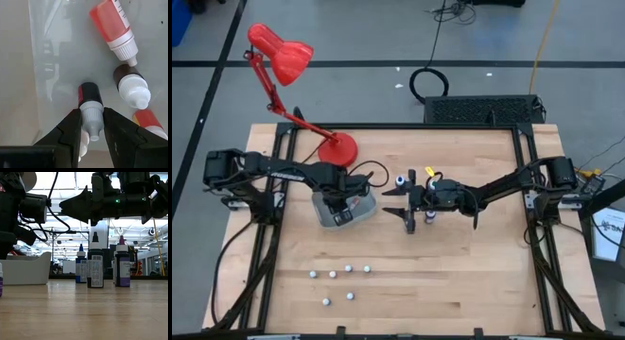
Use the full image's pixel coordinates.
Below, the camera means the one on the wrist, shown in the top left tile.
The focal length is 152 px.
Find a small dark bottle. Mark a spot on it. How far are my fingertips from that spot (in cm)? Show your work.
Where the fingertips would meet: at (90, 112), depth ~ 11.0 cm
Small dark bottle: at (90, 95), depth ~ 10.6 cm
Ahead = object depth - fingertip depth = 10.6 - 11.0 = -0.4 cm
Right of the fingertips ~ -0.1 cm
Down from the fingertips ~ -1.2 cm
Distance = sqrt(ahead**2 + right**2 + down**2) = sqrt((-0.4)**2 + (-0.1)**2 + (-1.2)**2) = 1.3 cm
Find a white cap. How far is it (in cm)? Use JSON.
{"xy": [130, 84], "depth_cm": 8.9}
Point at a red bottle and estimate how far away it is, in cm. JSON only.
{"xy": [113, 24], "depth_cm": 8.9}
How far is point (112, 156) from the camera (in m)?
0.086
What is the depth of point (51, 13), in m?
0.104
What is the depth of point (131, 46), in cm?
9.5
